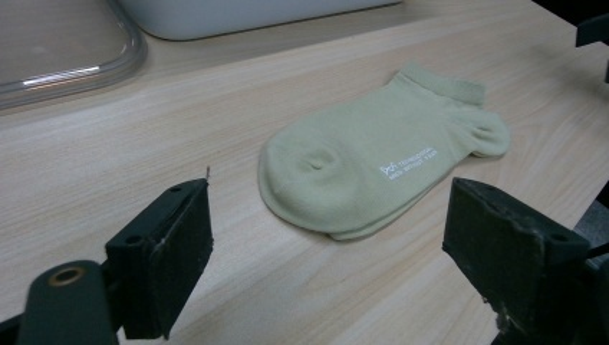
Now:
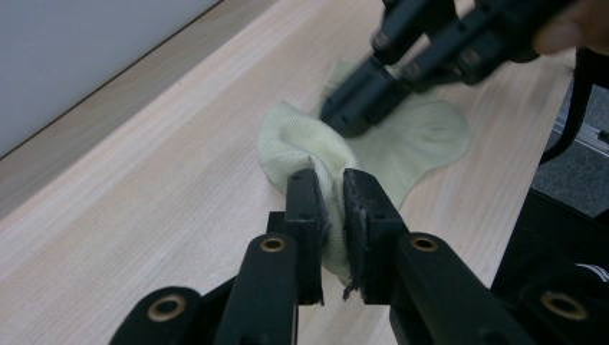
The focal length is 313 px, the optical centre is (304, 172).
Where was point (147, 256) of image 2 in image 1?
[328, 116]
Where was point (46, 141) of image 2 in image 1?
[265, 34]
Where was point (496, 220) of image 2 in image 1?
[575, 195]
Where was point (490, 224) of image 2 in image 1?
[570, 195]
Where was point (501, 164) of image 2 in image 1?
[579, 166]
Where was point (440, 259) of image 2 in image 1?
on the gripper
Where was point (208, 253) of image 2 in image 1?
[370, 131]
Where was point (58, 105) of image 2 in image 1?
[281, 16]
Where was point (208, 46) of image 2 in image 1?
[372, 27]
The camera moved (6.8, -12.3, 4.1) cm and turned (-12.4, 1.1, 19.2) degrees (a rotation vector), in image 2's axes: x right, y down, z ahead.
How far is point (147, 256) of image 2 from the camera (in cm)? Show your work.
Same point in image 1: (328, 116)
Lens distortion: small
With the camera's turn undone = (328, 116) rotated by (12.4, -1.1, -19.2) degrees = (291, 39)
Disparity in y = 39 - 256 = -217 px
Pixels from centre = 39 - 172 = -133 px
Depth = (focal length × move down - pixels from centre × move ahead) / disparity = (313 × (-12.3) - (-133) × 4.1) / (-217) = (-3849.9 - (-545.3)) / (-217) = -3304.6 / (-217) = 15.2 cm
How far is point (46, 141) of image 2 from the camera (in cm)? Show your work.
Same point in image 1: (265, 34)
Lens distortion: small
With the camera's turn undone = (265, 34) rotated by (12.4, -1.1, -19.2) degrees = (193, -31)
Disparity in y = -31 - 141 = -172 px
Pixels from centre = -31 - 172 = -203 px
Depth = (focal length × move down - pixels from centre × move ahead) / disparity = (313 × (-12.3) - (-203) × 4.1) / (-172) = (-3849.9 - (-832.3)) / (-172) = -3017.6 / (-172) = 17.5 cm
